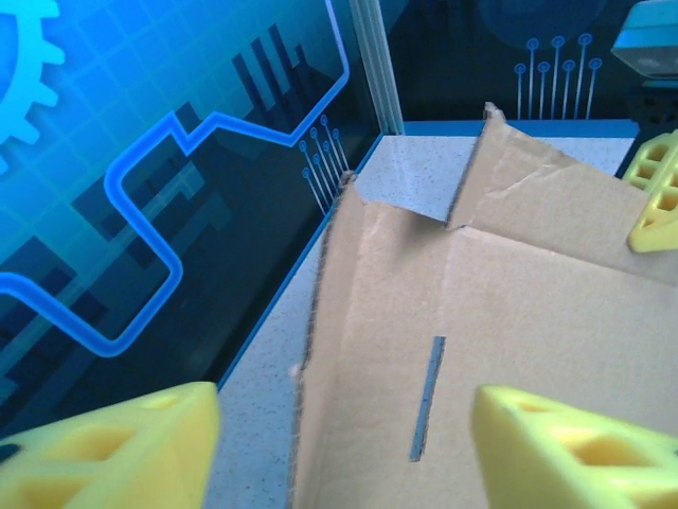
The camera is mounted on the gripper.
Query: For this image, determine the depth of the point at column 59, row 240. In inches, please.
Result: Around 14.6 inches
Query: Measure the point at column 175, row 336 to the point at column 204, row 157, straight line. In inches, please.
Result: Around 8.6 inches
Query: Could you work out the distance between the point at column 150, row 446 and the point at column 59, row 240, in inches?
Result: Around 15.0 inches
